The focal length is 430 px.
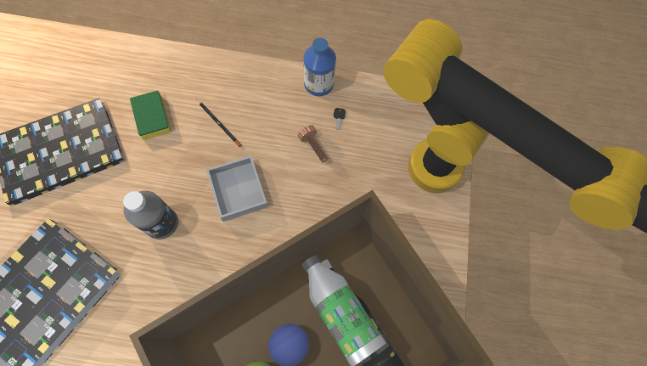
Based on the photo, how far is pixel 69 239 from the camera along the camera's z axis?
30.57 inches

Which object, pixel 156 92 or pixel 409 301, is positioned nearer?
pixel 409 301

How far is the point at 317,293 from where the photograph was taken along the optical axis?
676mm

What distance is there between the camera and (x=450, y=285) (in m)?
0.798

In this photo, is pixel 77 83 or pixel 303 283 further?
pixel 77 83

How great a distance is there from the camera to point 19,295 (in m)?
0.742

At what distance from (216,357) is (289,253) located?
0.229 m

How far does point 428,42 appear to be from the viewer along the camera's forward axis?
605mm

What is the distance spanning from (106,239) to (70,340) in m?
0.176

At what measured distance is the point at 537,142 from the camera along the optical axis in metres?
0.600

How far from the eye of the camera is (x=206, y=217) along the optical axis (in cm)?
82.8

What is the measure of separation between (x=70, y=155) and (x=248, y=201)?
13.75 inches

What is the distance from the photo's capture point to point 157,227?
749 mm

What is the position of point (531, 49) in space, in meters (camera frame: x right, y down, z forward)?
(0.937, -0.599, 1.916)

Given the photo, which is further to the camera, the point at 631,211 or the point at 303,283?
the point at 303,283

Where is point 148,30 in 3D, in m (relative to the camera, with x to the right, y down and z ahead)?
(-0.753, -0.657, 1.881)

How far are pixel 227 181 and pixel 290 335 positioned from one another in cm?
32.0
